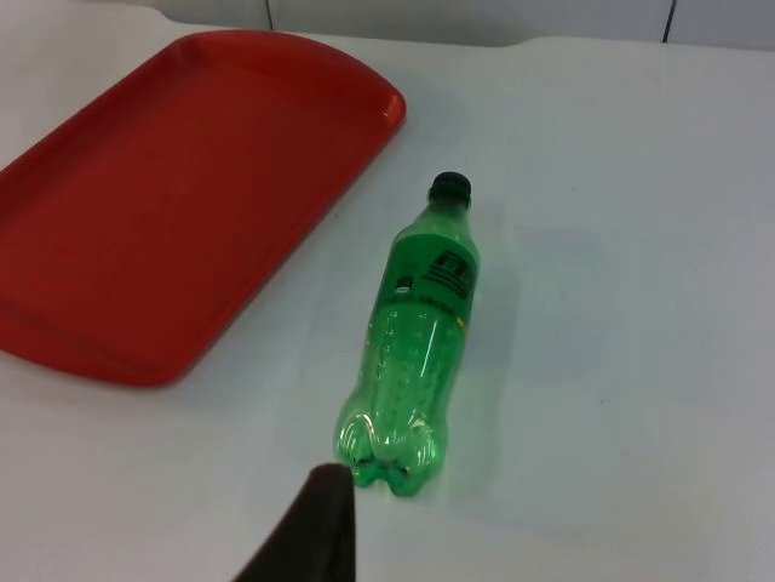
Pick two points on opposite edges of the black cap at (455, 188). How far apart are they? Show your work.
Actual size ~ 2.8 cm
Opposite edges: (433, 184), (471, 192)
Size in the image = sqrt((471 - 433)**2 + (192 - 184)**2) = 39 px
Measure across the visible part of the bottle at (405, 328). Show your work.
Actual size ~ 5.9 cm
Opposite edges: (370, 320), (464, 343)
Size in the image = sqrt((464 - 370)**2 + (343 - 320)**2) = 97 px
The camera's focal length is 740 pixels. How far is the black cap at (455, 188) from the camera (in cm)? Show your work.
Distance = focal length * actual size / size in the image = 740 * 2.8 / 39 = 53.1 cm
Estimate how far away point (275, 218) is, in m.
0.571
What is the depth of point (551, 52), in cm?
70.8
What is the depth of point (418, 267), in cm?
45.4
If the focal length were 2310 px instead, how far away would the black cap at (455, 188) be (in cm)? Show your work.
Distance = focal length * actual size / size in the image = 2310 * 2.8 / 39 = 165.8 cm
